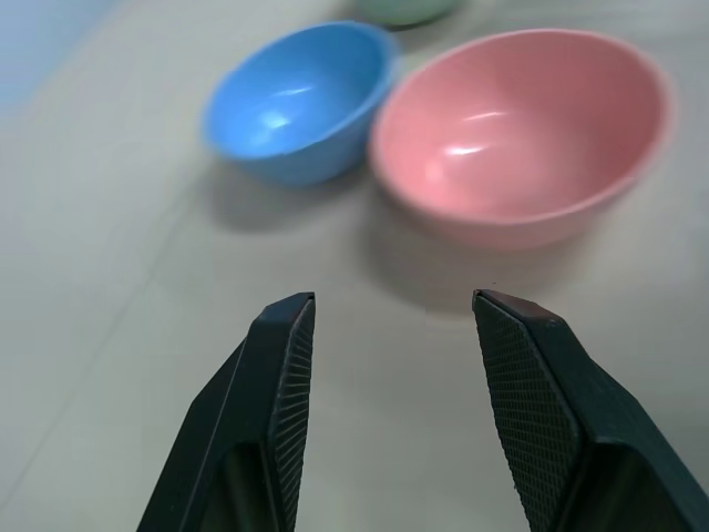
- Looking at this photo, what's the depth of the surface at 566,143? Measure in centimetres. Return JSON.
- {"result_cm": 23.8}
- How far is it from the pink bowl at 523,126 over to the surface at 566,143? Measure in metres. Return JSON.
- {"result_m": 0.026}
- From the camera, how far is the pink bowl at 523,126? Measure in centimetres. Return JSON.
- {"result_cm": 24.9}
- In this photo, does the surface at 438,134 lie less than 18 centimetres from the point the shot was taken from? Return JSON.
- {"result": false}
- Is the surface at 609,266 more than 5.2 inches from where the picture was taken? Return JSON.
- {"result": true}
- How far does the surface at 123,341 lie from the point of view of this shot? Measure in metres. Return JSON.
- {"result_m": 0.273}
